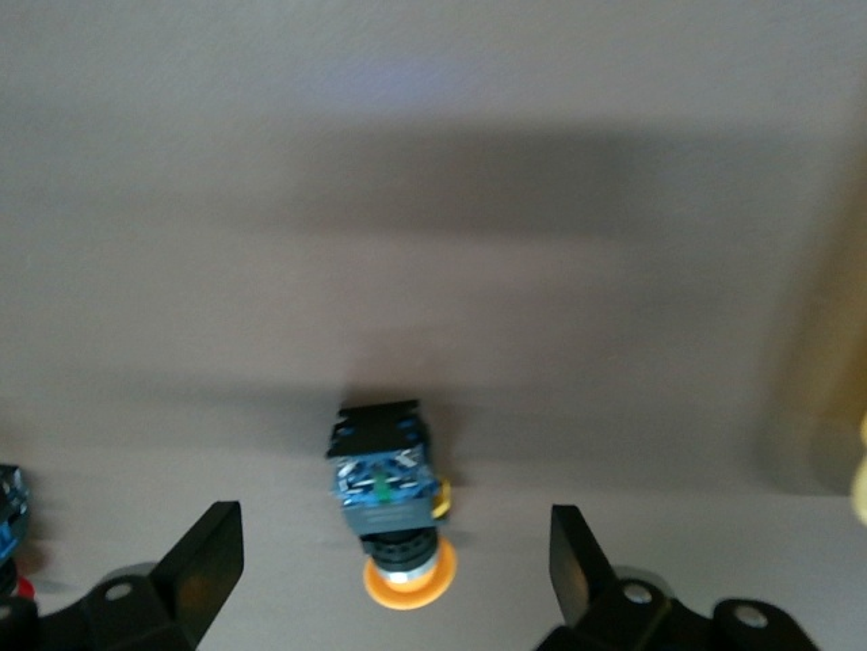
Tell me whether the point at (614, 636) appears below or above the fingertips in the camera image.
below
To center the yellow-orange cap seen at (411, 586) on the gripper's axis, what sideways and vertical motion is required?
0.1 centimeters to the right, 4.7 centimeters down
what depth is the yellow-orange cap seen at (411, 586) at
roughly 20.6 centimeters
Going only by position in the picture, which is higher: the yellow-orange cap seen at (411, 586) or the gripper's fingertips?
the gripper's fingertips
